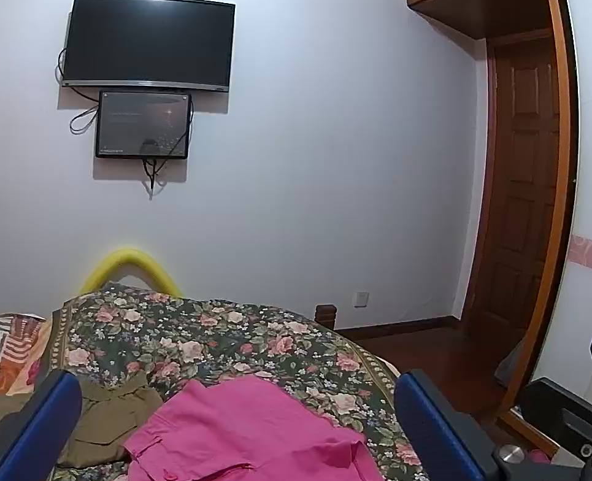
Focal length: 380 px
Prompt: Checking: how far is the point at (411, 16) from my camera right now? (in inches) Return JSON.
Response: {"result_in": 76.5}

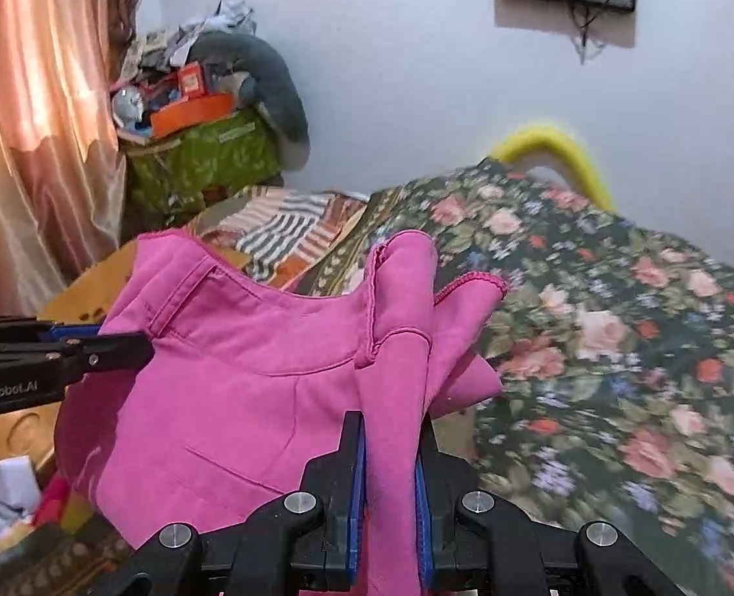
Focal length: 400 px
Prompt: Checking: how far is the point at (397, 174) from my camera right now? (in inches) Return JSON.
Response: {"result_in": 54.9}

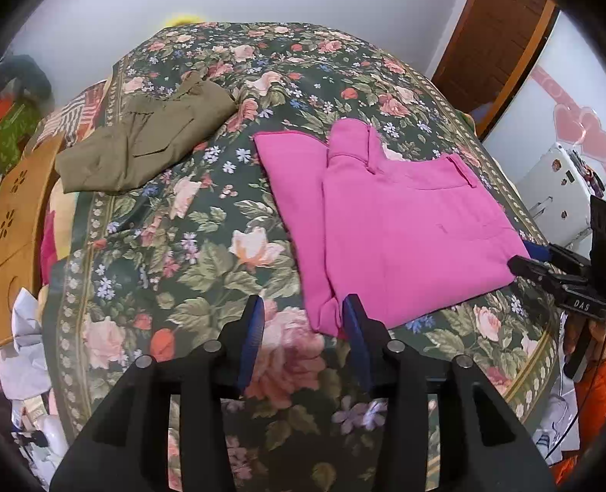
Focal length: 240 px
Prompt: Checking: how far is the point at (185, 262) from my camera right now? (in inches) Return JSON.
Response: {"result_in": 6.0}

